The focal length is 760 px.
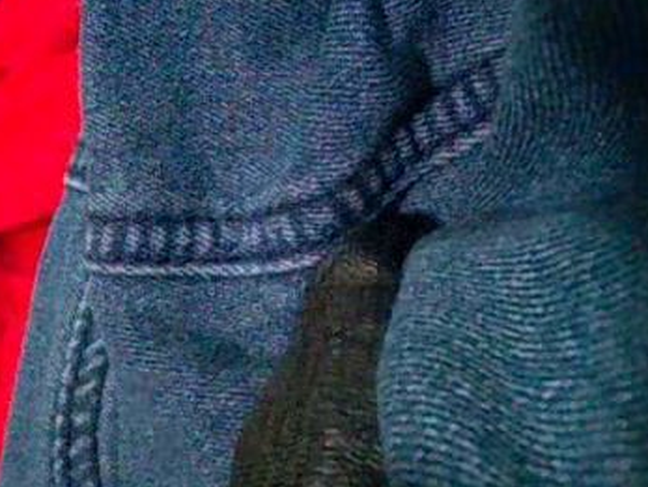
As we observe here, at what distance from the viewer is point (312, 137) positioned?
0.316 feet

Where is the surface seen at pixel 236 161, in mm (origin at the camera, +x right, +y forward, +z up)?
(-12, 102, 11)

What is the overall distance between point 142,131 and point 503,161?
0.051m

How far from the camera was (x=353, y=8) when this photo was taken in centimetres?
9.2

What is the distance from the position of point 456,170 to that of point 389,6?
0.070 ft

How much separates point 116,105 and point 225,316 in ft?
0.105

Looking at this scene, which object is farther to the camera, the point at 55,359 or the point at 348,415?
the point at 55,359

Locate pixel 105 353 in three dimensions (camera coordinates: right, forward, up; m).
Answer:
(-0.032, 0.114, -0.016)

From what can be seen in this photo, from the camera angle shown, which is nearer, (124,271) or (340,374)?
(340,374)

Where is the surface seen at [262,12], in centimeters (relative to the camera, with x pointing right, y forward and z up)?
(-0.8, 9.9, 3.0)

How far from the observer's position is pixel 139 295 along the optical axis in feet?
0.349

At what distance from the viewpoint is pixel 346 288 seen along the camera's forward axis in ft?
0.247

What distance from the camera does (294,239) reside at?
9.8 cm

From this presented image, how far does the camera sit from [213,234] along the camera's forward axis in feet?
0.339

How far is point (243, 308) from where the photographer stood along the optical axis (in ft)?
0.334

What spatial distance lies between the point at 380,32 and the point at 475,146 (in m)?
0.018

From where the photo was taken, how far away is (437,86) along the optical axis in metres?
0.091

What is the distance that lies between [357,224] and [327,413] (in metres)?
0.036

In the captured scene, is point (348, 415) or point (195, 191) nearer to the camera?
point (348, 415)

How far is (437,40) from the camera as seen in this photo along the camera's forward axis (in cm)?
8.9

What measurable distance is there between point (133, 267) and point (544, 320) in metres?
0.064
